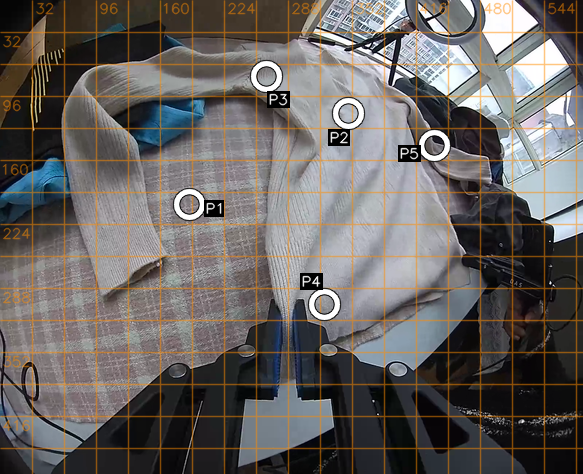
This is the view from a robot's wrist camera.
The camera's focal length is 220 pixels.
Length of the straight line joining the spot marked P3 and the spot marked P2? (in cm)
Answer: 13.7 cm
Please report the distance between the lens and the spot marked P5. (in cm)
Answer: 38.8 cm
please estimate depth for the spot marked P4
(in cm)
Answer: 17.9 cm
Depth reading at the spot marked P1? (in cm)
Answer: 19.8 cm
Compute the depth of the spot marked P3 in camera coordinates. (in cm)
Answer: 26.6 cm
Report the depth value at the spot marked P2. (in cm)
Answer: 29.0 cm
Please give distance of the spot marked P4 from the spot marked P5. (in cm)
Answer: 45.1 cm
